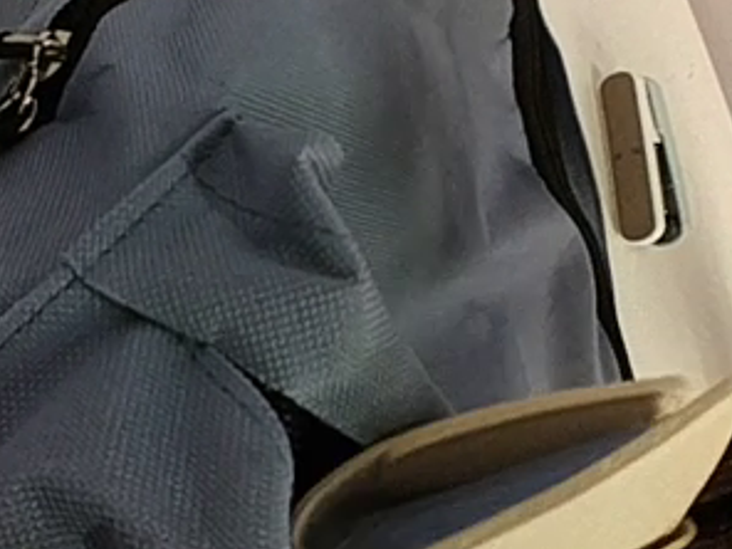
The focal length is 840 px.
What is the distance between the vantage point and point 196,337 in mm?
112

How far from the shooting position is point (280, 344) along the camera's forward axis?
114 millimetres

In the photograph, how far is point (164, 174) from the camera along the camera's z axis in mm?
124

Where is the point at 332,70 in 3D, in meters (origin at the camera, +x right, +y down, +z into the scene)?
(-0.006, -0.038, 0.152)

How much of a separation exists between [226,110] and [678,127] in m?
0.51

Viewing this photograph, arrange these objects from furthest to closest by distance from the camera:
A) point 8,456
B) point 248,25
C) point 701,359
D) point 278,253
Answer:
point 701,359, point 248,25, point 278,253, point 8,456

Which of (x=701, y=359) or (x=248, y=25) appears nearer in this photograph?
(x=248, y=25)

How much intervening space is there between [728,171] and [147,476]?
0.62 m

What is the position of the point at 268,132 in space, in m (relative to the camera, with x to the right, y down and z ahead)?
(-0.015, -0.022, 0.130)

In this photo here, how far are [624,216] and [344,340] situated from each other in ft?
1.32

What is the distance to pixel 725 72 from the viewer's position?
0.66 meters

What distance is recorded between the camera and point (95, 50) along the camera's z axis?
145mm

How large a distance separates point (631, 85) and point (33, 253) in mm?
445

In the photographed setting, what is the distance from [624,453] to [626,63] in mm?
469

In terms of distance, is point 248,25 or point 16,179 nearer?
point 16,179

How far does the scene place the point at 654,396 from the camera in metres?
0.12

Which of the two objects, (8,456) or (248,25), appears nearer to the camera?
(8,456)

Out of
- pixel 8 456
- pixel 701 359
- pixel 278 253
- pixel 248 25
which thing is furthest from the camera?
pixel 701 359

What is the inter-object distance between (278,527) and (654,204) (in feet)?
1.40

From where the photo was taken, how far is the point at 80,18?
5.82 inches

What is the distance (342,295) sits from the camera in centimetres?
11.8

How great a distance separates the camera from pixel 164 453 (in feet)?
0.32

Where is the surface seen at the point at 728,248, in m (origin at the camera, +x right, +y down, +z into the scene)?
(0.272, -0.018, 0.594)
